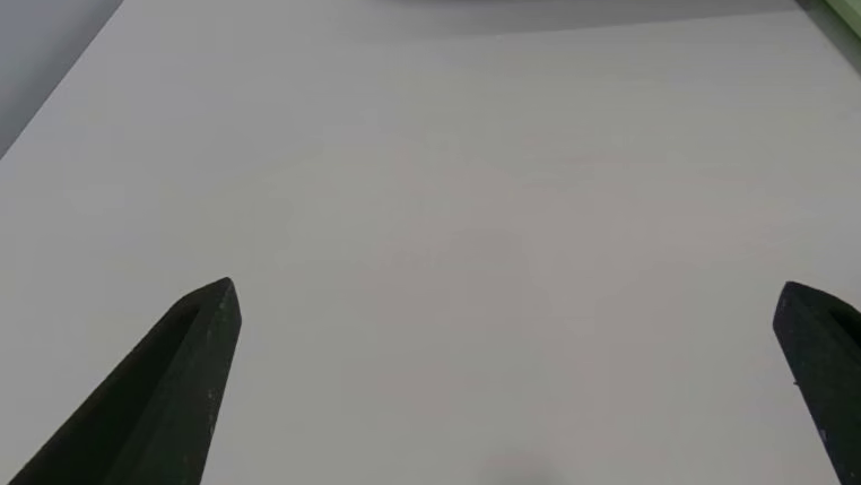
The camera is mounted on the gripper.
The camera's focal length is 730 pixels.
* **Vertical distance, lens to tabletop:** 18 cm
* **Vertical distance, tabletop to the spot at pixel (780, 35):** 0 cm
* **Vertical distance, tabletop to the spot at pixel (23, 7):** 3 cm
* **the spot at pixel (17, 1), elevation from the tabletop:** 4 cm
